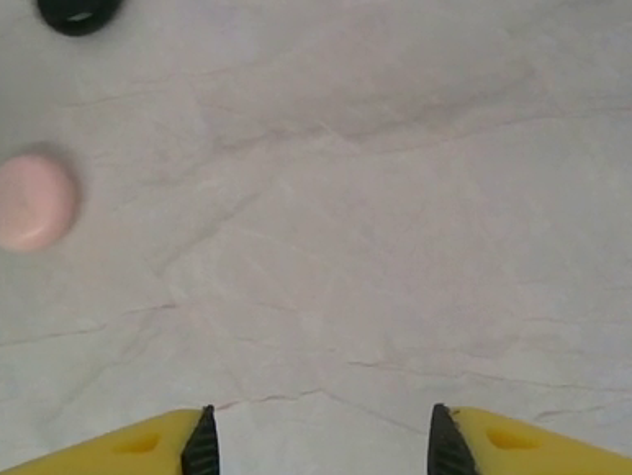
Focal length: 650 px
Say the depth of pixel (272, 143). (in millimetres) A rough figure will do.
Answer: Somewhere near 313 mm.
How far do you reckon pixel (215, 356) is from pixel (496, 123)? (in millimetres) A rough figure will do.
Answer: Somewhere around 169 mm.
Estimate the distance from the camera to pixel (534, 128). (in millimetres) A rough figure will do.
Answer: Depth: 288 mm.
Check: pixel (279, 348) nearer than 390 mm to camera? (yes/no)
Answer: Yes.
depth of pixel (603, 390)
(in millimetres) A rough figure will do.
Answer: Maybe 268 mm.
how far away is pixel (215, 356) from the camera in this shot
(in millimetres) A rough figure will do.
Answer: 304 mm, roughly.
